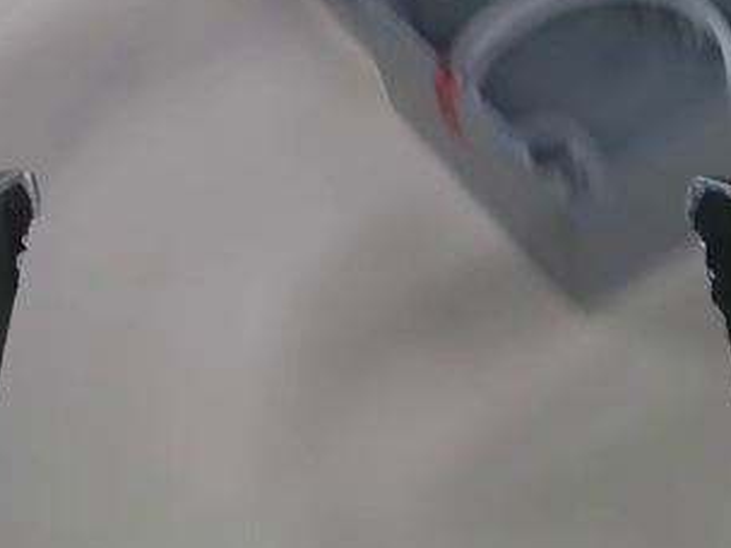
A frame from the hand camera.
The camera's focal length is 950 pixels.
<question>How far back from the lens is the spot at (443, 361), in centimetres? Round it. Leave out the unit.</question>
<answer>20</answer>
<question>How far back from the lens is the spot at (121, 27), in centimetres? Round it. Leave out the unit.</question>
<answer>28</answer>
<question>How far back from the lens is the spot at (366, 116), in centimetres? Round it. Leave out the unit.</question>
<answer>24</answer>
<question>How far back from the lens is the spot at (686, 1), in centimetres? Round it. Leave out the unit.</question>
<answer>21</answer>
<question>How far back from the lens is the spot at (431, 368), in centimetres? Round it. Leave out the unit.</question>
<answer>20</answer>
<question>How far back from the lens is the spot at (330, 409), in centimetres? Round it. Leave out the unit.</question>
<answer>20</answer>
